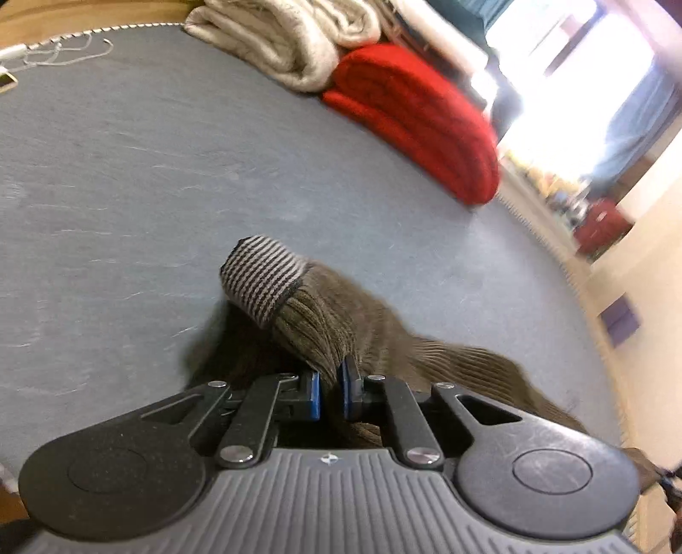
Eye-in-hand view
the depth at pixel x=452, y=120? I'd estimate 29.2 inches.
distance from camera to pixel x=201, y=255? The camera is 11.2 inches from pixel x=201, y=255.
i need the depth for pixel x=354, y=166 Around 24.8 inches.
